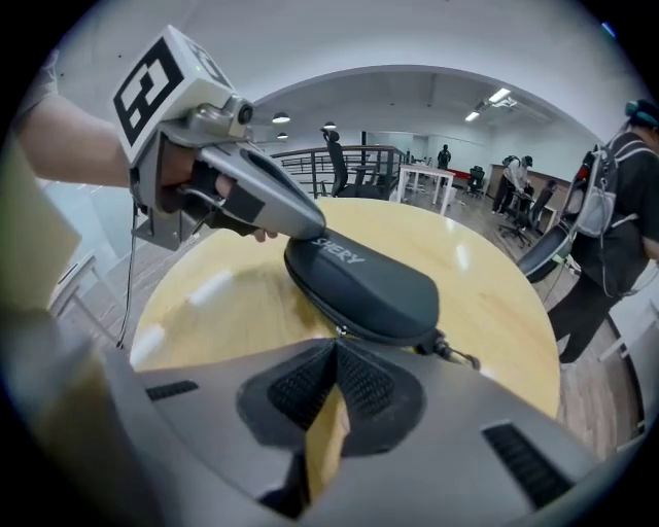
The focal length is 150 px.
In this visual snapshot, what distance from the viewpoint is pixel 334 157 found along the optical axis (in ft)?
5.435

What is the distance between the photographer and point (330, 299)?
0.109m

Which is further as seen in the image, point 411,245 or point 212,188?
point 411,245

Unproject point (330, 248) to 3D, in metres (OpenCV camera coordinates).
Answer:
(-0.004, -0.009, 0.123)

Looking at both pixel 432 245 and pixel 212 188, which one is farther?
pixel 432 245

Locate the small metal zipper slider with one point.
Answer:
(339,332)

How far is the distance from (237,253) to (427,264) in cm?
29.3

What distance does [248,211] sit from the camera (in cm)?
9.5

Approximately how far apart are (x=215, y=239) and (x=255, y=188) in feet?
0.920

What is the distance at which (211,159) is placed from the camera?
2.63 inches

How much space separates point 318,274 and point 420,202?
3721 mm

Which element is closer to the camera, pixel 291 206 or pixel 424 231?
pixel 291 206

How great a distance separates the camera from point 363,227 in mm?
290

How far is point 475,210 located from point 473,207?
26.0cm

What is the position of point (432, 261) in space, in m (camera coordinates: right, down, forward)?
(0.139, 0.003, 0.199)

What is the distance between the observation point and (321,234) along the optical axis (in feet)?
0.442

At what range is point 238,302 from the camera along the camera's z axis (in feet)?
0.503

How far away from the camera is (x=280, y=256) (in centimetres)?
22.1
